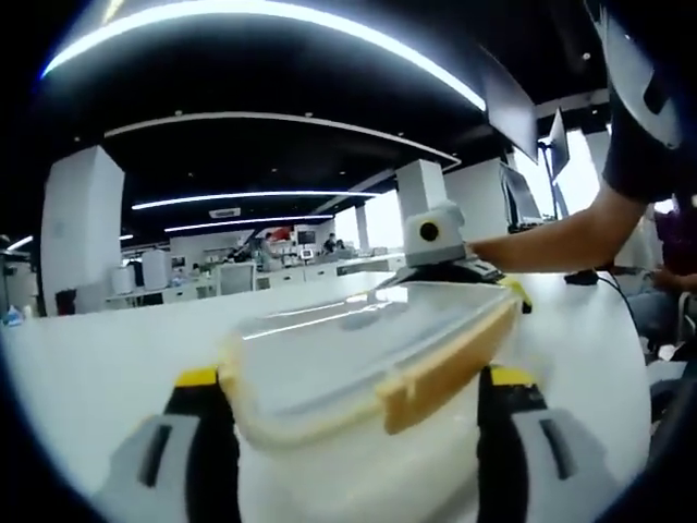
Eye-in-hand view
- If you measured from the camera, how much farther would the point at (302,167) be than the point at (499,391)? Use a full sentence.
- From the camera, the point at (302,167) is more distant than the point at (499,391) by 4.09 m.
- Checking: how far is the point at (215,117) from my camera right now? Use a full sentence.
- The camera is separated from the point at (215,117) by 1.98 m.
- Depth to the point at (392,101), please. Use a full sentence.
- The camera sees the point at (392,101) at a depth of 2.51 m.
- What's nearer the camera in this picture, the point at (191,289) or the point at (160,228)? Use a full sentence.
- Comparing how far the point at (191,289) and the point at (160,228) are from the camera, the nearer is the point at (191,289).
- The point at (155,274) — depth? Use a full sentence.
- The z-distance from the camera to the point at (155,274) is 1.70 m.
